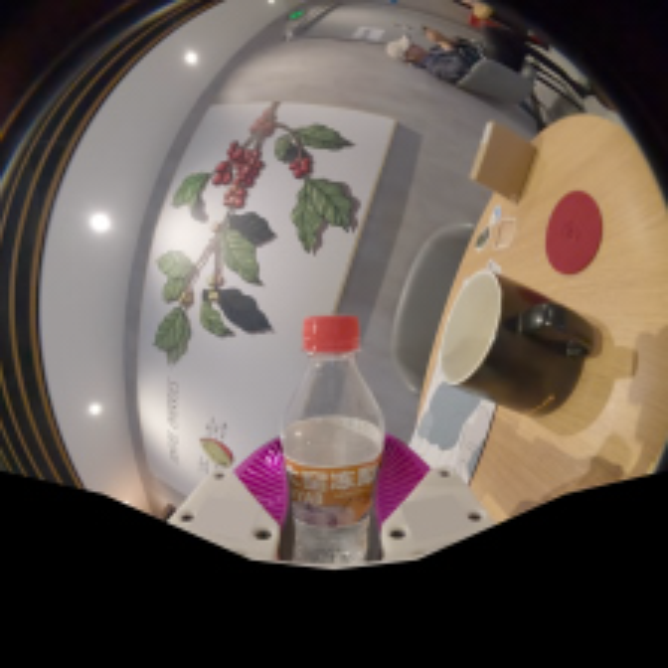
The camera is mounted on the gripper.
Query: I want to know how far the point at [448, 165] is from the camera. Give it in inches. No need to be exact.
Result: It's roughly 41 in from the lens.
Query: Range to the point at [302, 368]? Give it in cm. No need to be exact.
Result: I'd say 129 cm.
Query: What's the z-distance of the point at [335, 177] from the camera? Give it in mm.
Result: 1095 mm or so.
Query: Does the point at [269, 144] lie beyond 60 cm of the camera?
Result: Yes.
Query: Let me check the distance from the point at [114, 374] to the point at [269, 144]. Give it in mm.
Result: The distance is about 1950 mm.
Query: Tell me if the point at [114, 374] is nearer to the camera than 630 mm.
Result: No.
